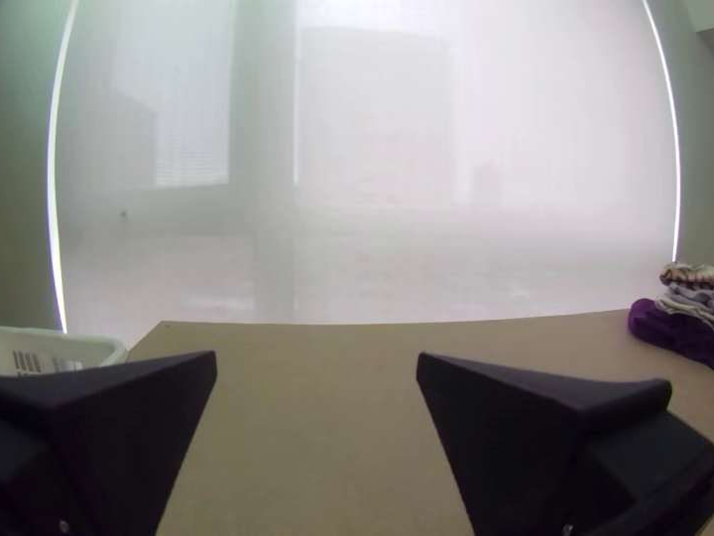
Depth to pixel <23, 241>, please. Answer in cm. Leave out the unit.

56.9

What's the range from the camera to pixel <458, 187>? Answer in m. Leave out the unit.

0.686

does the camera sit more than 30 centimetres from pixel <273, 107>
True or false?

True

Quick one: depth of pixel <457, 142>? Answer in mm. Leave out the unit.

666

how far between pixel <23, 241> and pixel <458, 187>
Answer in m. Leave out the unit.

1.085

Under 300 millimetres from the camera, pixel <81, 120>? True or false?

False

